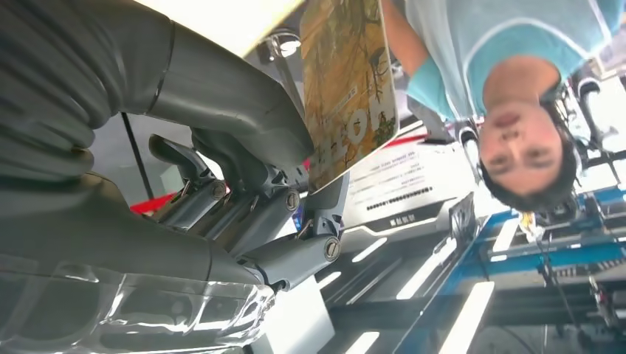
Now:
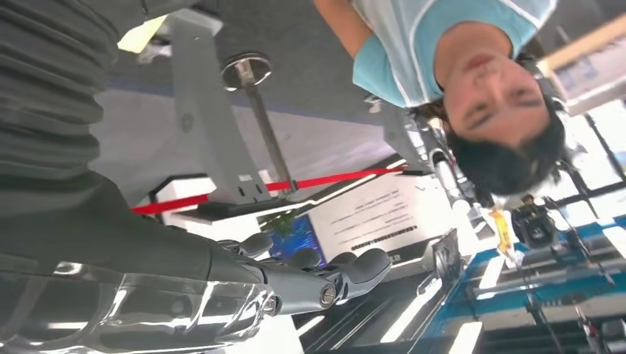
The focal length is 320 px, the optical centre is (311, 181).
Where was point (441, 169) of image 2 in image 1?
[468, 147]
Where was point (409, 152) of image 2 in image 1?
[433, 121]
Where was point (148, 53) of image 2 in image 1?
hidden
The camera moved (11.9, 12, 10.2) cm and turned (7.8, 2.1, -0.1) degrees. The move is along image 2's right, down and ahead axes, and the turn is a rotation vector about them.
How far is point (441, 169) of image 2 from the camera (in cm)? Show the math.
In image 1: (468, 147)
Lens distortion: small
Corrected for the turn = (468, 147) rotated by (-7.8, -2.1, 0.1) degrees = (453, 191)
Disparity in y = 191 − 169 = 22 px
Pixels from centre = 191 − 181 = 10 px
Depth = (focal length × move down − pixels from centre × move ahead) ÷ disparity = (320 × 12 − 10 × 10.2) ÷ 22 = (3840 − 102) ÷ 22 = 3738 ÷ 22 = 169.9 cm
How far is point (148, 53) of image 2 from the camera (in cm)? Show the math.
In image 1: hidden, so can't triangulate
Estimated depth ≈ 165.5 cm
